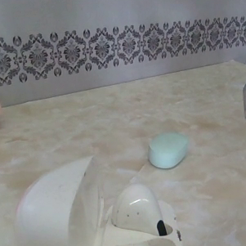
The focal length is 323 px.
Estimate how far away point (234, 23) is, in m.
0.75
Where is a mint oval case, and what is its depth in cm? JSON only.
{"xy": [168, 148], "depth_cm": 38.3}
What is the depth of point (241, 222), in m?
0.32
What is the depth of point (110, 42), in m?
0.58
